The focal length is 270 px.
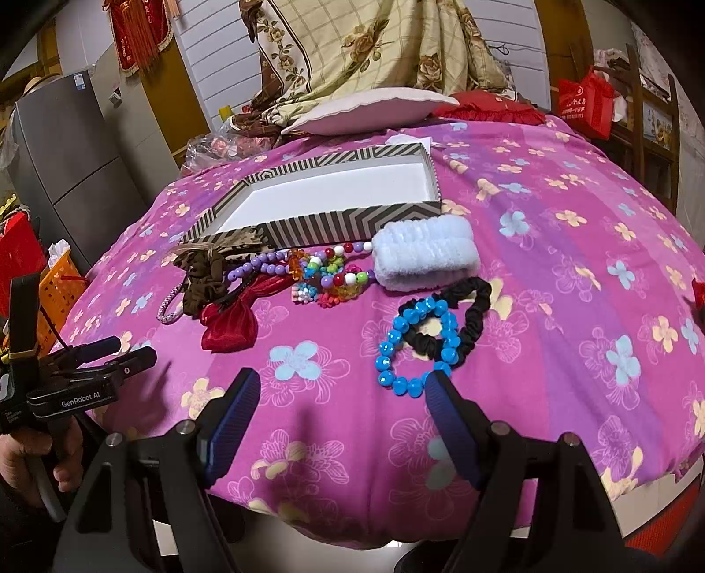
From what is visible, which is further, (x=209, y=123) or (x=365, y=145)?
(x=209, y=123)

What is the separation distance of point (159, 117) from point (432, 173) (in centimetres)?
168.4

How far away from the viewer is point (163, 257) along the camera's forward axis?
0.403 metres

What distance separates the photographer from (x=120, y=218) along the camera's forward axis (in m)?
1.094

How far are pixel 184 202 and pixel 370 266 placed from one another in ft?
2.172

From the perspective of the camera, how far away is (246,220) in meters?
0.391

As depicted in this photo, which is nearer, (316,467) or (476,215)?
(316,467)

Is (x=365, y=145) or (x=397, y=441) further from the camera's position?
(x=365, y=145)

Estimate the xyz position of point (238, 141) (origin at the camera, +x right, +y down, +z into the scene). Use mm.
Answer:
(-419, -661, 913)

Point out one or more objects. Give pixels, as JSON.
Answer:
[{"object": "red tasselled hanging", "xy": [140, 31]}, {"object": "grey refrigerator", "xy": [65, 168]}, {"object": "heaped floral quilt", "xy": [374, 52]}]

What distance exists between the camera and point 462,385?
0.141 m

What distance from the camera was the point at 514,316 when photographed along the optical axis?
15.9 cm

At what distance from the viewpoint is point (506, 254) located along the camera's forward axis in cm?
20.8

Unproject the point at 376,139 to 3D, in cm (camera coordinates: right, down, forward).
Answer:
(8.9, -39.6, 56.9)

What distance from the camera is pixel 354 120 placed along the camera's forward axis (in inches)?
21.91

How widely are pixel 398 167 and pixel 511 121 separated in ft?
1.546

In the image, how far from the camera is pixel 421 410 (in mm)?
141

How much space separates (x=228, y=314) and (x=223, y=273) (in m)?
0.068
